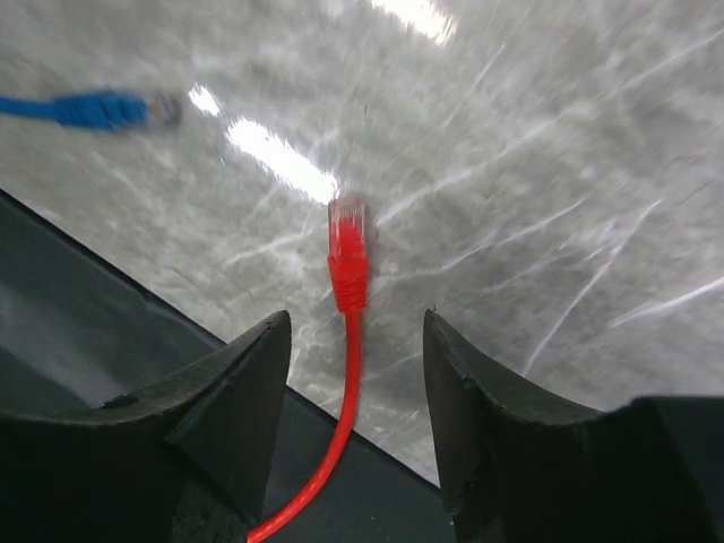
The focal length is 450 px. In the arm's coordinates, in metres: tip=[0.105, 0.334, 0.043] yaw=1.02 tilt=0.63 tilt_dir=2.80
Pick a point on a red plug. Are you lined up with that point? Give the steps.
Red plug: at (347, 256)
Where the gripper would land if it went straight down: (366, 300)
Gap right in the image ~ -0.006 m
Gap up in the image ~ 0.019 m
Image right, in the arm's axes = (cos(yaw), sin(yaw)) = (cos(1.02), sin(1.02)) = (0.523, 0.852)
Image up, in the arm's axes = (-sin(yaw), cos(yaw)) = (-0.852, 0.523)
Move = gap right * image right + gap up * image up = -0.006 * (0.523, 0.852) + 0.019 * (-0.852, 0.523) = (-0.019, 0.005) m
Target = tip + move = (0.105, 0.334) + (-0.019, 0.005) = (0.086, 0.339) m
Length of the move = sqrt((-0.019)**2 + 0.005**2) = 0.01965 m
Lined up (within 0.02 m)? 0.01965 < 0.02, so yes
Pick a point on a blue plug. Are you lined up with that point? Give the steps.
Blue plug: at (101, 110)
Where the gripper would land if it went straight down: (366, 300)
Gap right in the image ~ -0.098 m
Gap up in the image ~ 0.071 m
Image right, in the arm's axes = (cos(yaw), sin(yaw)) = (cos(1.02), sin(1.02)) = (0.523, 0.852)
Image up, in the arm's axes = (-sin(yaw), cos(yaw)) = (-0.852, 0.523)
Move = gap right * image right + gap up * image up = -0.098 * (0.523, 0.852) + 0.071 * (-0.852, 0.523) = (-0.112, -0.046) m
Target = tip + move = (0.105, 0.334) + (-0.112, -0.046) = (-0.007, 0.288) m
Length of the move = sqrt((-0.112)**2 + (-0.046)**2) = 0.121 m
Lined up (within 0.02 m)? 0.121 >= 0.02, so no
